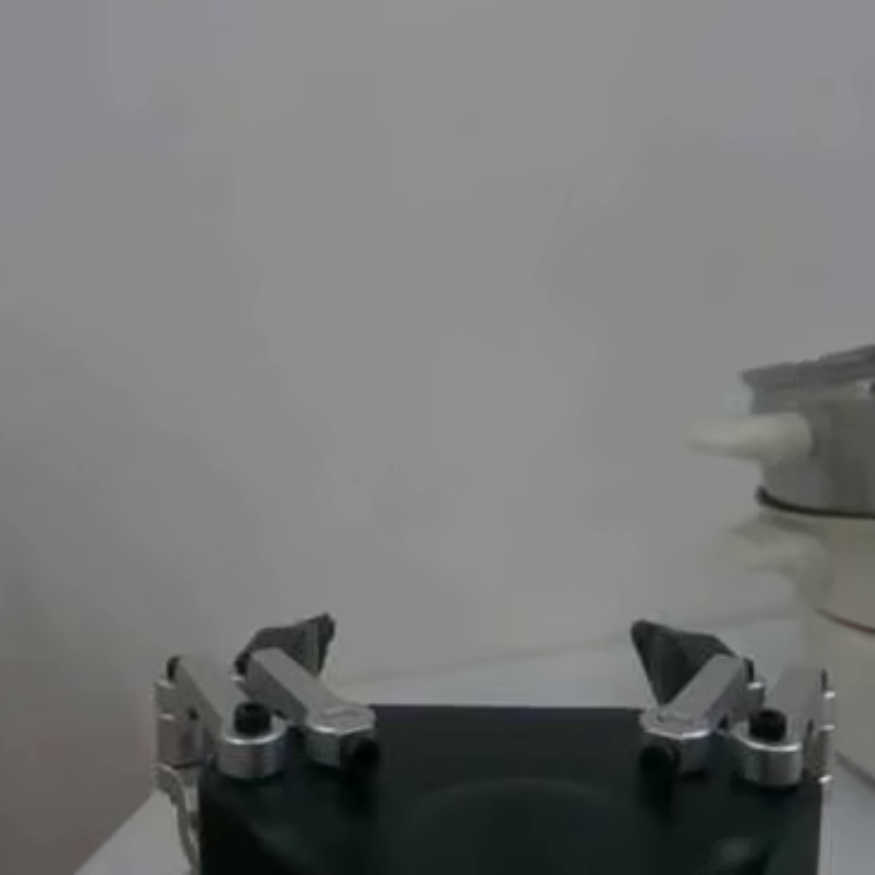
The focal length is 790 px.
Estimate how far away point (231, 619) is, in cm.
73.5
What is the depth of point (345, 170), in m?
0.679
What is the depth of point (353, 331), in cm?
69.3
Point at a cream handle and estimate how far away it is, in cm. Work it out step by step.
Position in the image: (769, 438)
Edges: (693, 439), (811, 439)
Size in the image = 811 - 693 = 118 px
True size ≈ 6.2 cm
Distance = focal length · true size / size in the image = 790 · 6.2 / 118 = 41.5 cm
